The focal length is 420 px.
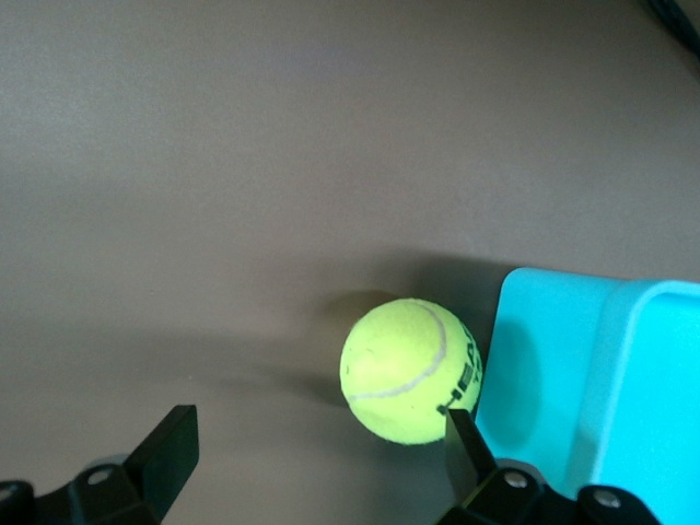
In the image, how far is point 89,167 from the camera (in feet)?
0.65

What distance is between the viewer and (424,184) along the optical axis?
9.00 inches

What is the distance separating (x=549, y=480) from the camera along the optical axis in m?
0.17

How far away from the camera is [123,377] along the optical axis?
0.21 metres

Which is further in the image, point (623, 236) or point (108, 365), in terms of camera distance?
point (623, 236)

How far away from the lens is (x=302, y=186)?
0.22 m

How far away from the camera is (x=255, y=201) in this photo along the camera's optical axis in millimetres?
216

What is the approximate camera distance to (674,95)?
0.806 ft

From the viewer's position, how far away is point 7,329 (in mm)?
200

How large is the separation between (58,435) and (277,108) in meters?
0.20

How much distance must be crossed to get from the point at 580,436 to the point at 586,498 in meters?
0.07

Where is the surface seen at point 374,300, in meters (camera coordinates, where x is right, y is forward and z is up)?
(0.012, 0.232, -0.020)

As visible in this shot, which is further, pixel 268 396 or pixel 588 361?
pixel 268 396

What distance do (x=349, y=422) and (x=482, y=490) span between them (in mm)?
143

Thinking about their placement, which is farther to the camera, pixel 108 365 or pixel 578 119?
pixel 578 119

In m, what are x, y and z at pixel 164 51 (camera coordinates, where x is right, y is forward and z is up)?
(-0.089, 0.199, 0.101)

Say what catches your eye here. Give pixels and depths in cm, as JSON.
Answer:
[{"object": "ball", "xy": [407, 371], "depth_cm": 17.0}]

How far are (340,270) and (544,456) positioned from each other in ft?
0.42
